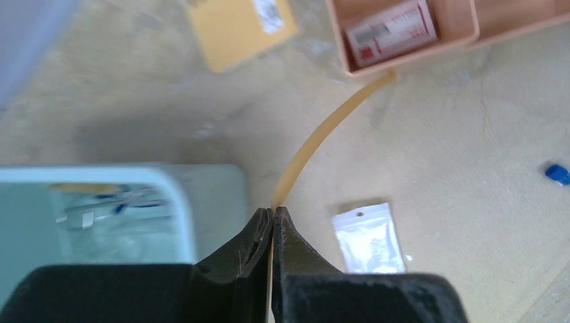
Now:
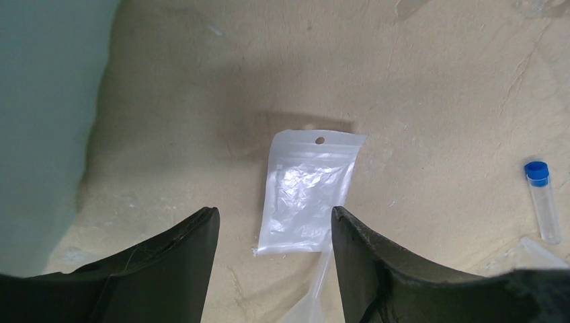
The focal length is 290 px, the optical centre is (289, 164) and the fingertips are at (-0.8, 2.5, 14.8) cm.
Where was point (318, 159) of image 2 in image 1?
[365, 225]
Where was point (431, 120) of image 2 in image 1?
[431, 171]
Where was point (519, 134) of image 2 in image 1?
[518, 151]
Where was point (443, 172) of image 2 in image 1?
[466, 200]
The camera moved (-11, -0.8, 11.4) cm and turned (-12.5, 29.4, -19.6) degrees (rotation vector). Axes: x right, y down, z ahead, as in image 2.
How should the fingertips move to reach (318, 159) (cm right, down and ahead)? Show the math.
Match in image 1: (365, 225)
Lens distortion: small
Without the rotation = (365, 225) rotated by (12.5, -29.4, 19.6) degrees = (201, 157)
Parallax in x = 201 − 318 = -117 px
Pixels from centre = 201 − 289 = -88 px
Depth = (focal length × move right − pixels from centre × move ahead) ÷ parallax = (290 × (-11) − (-88) × 11.4) ÷ (-117) = (-3190 − (-1003.2)) ÷ (-117) = -2186.8 ÷ (-117) = 18.7 cm
Right of the camera = (x − centre x) × depth ÷ focal length = (318 − 289) × 18.7 ÷ 290 = 1.9 cm
Down from the camera = (y − centre y) × depth ÷ focal length = (159 − 164) × 18.7 ÷ 290 = -0.3 cm
Offset = (right, down, depth) − fingertips = (1.9, -0.3, 18.7) − (-0.8, 2.5, 14.8) = (2.7, -2.8, 3.9) cm
Between the fingers? no
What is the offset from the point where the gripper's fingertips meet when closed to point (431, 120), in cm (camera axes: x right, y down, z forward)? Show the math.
Match in image 1: (431, 171)
Lens distortion: small
Without the rotation = (431, 171) rotated by (12.5, -29.4, 19.6) degrees = (276, 128)
Parallax in x = 276 − 431 = -155 px
Pixels from centre = 276 − 289 = -13 px
Depth = (focal length × move right − pixels from centre × move ahead) ÷ parallax = (290 × (-11) − (-13) × 11.4) ÷ (-155) = (-3190 − (-148.2)) ÷ (-155) = -3041.8 ÷ (-155) = 19.6 cm
Right of the camera = (x − centre x) × depth ÷ focal length = (431 − 289) × 19.6 ÷ 290 = 9.6 cm
Down from the camera = (y − centre y) × depth ÷ focal length = (120 − 164) × 19.6 ÷ 290 = -3.0 cm
Offset = (right, down, depth) − fingertips = (9.6, -3.0, 19.6) − (-0.8, 2.5, 14.8) = (10.4, -5.5, 4.8) cm
Between the fingers? no
